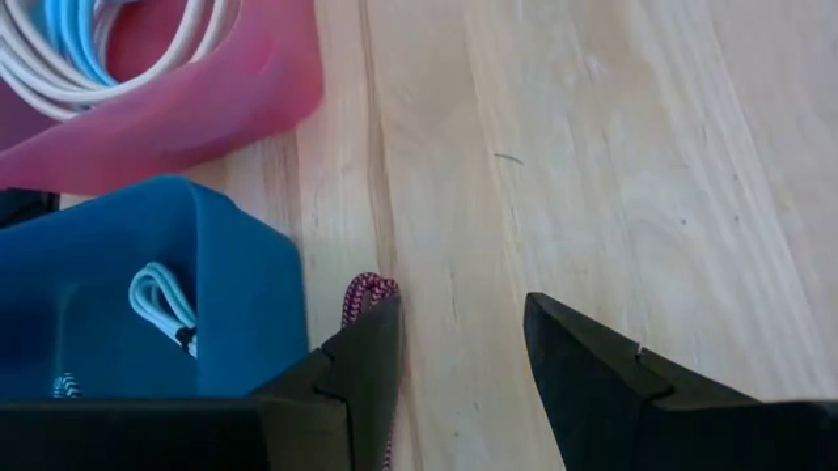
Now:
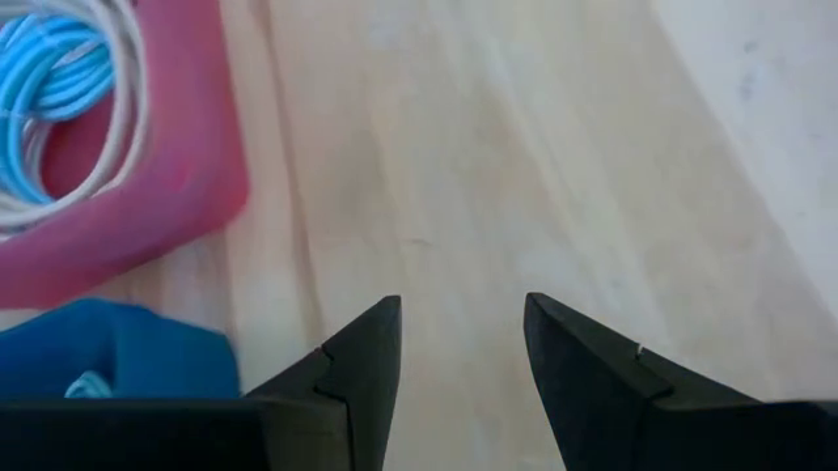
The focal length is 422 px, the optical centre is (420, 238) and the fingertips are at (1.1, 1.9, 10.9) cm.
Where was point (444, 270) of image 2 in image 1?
[534, 189]
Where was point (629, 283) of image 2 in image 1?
[752, 218]
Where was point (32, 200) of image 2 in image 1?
[98, 81]
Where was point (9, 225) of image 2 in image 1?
[77, 102]
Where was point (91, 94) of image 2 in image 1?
out of view
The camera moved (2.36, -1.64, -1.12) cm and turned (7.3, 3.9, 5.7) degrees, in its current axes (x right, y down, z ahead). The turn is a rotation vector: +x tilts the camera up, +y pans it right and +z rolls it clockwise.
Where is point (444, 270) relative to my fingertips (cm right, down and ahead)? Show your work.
Match in image 1: (534, 189)
Lens distortion: small
With the camera's turn undone = (534, 189) rotated by (-7.3, -3.9, -5.7) degrees = (500, 234)
Parallax in x = 500 - 444 = 56 px
Pixels from centre = 500 - 420 = 80 px
Depth = (focal length × move right - pixels from centre × move ahead) / parallax = (422 × 2.36 - 80 × (-1.12)) / 56 = (995.92 - (-89.6)) / 56 = 1085.52 / 56 = 19.4 cm
Right of the camera = (x - centre x) × depth / focal length = (444 - 420) × 19.4 / 422 = 1.1 cm
Down from the camera = (y - centre y) × depth / focal length = (270 - 238) × 19.4 / 422 = 1.5 cm
Offset = (right, down, depth) - fingertips = (1.1, 1.5, 19.4) - (1.1, 1.9, 10.9) = (0.0, -0.4, 8.5) cm
If I closed now, would that point be between the fingertips? no
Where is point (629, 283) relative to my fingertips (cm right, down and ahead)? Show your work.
Match in image 1: (752, 218)
Lens distortion: small
With the camera's turn undone = (752, 218) rotated by (-7.3, -3.9, -5.7) degrees = (706, 242)
Parallax in x = 706 - 629 = 77 px
Pixels from centre = 706 - 420 = 286 px
Depth = (focal length × move right - pixels from centre × move ahead) / parallax = (422 × 2.36 - 286 × (-1.12)) / 77 = (995.92 - (-320.32)) / 77 = 1316.24 / 77 = 17.1 cm
Right of the camera = (x - centre x) × depth / focal length = (629 - 420) × 17.1 / 422 = 8.5 cm
Down from the camera = (y - centre y) × depth / focal length = (283 - 238) × 17.1 / 422 = 1.8 cm
Offset = (right, down, depth) - fingertips = (8.5, 1.8, 17.1) - (1.1, 1.9, 10.9) = (7.4, -0.1, 6.2) cm
If I closed now, would that point be between the fingertips? no
